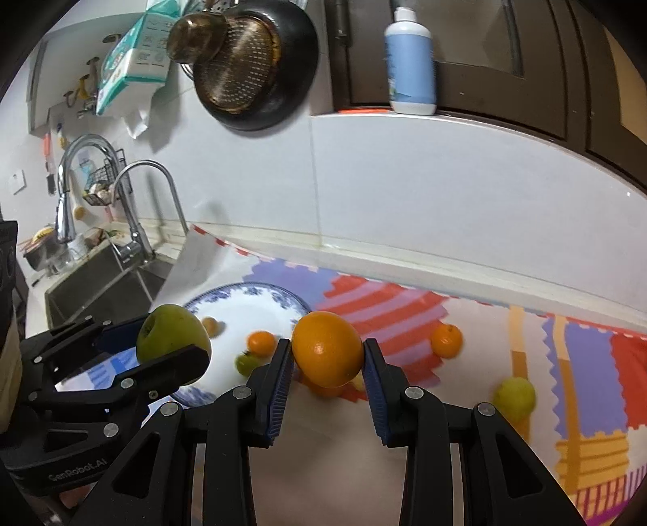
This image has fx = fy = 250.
distance from camera to the spot at pixel 502,430 (mm)?
52 mm

distance from camera to the small orange fruit at 262,343 (mm)?
269 mm

distance from camera to the small green fruit at 246,363 (mm)?
247 mm

distance from camera to the yellow-green fruit at 514,399 (mm)?
163 mm

